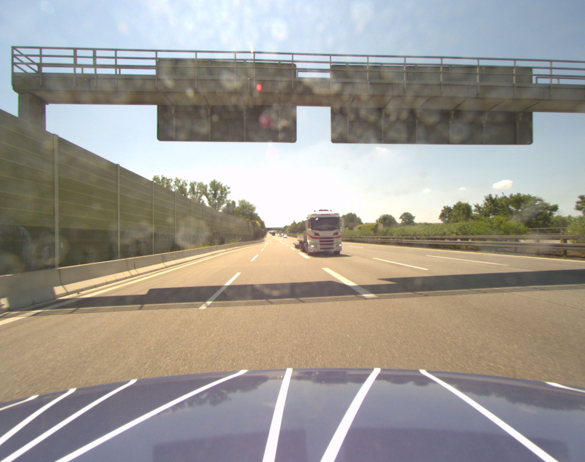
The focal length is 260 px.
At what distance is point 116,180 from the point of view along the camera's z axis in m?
13.7

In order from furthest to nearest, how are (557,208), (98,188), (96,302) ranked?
(557,208) > (98,188) > (96,302)

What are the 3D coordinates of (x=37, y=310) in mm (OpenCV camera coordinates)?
(-6710, 2091, 6672)

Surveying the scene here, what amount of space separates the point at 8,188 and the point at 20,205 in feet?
2.02

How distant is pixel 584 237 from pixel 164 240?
24.4 m

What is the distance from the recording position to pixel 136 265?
39.3ft

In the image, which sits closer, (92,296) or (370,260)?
(92,296)

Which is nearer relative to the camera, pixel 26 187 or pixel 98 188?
pixel 26 187

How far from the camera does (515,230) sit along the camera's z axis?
17.5m

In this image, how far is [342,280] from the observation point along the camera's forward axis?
9514 millimetres

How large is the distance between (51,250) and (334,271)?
11.2 m

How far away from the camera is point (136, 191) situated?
15.7 meters

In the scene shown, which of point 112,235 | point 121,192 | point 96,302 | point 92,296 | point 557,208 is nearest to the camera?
point 96,302

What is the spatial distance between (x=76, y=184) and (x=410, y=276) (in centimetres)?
1423

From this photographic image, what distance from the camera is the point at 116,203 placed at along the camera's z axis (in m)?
13.7

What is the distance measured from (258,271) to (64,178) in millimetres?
8823

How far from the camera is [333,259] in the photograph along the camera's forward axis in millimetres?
17136

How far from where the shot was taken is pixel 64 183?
1033 cm

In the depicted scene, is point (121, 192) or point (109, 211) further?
point (121, 192)

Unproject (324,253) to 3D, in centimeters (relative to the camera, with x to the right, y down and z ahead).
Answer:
(284, 204, 2267)

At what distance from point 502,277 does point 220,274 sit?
11126 mm

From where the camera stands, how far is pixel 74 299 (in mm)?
7793

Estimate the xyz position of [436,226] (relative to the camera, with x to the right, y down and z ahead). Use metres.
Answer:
(14.18, -0.45, 25.83)
